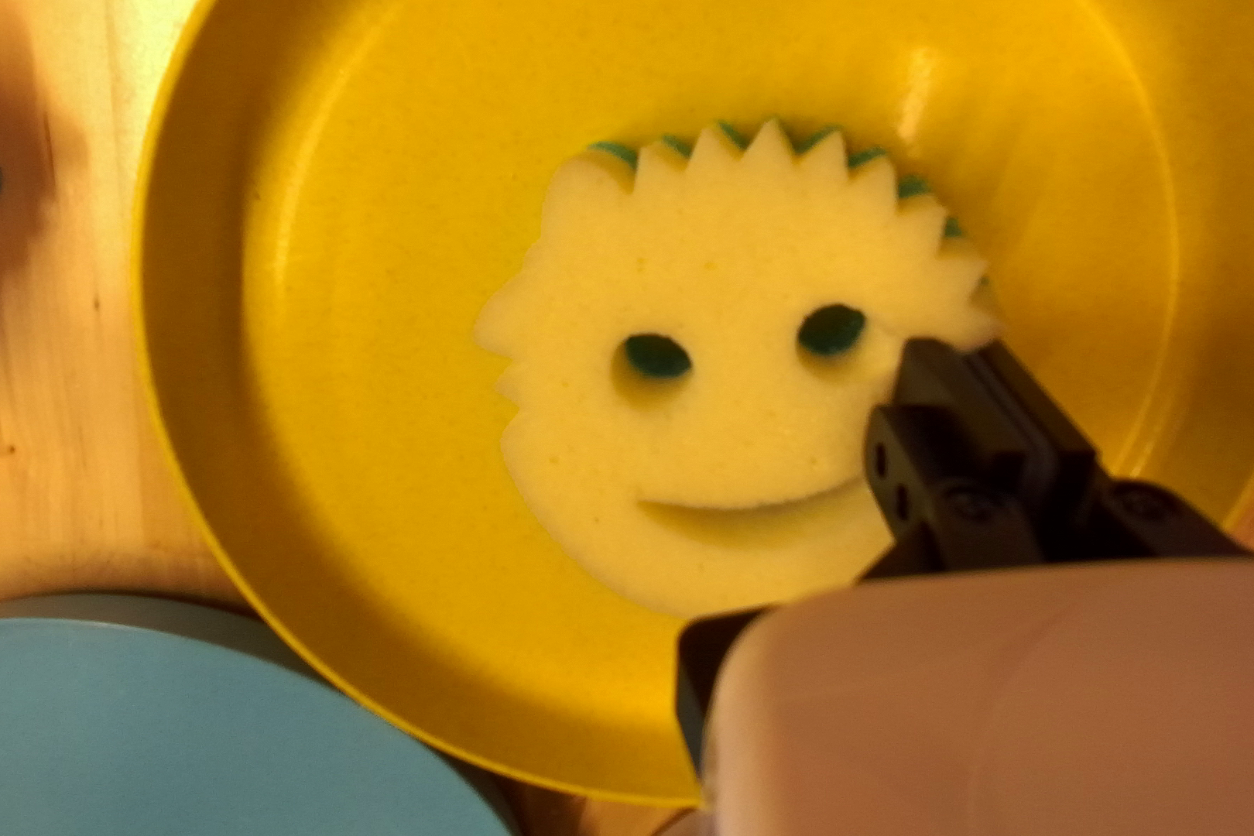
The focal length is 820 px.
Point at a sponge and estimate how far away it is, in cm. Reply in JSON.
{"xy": [735, 419], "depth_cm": 15.9}
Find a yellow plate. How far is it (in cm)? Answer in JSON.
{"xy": [347, 386], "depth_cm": 20.5}
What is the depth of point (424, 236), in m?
0.188
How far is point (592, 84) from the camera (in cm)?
17.2
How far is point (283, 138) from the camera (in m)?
0.179
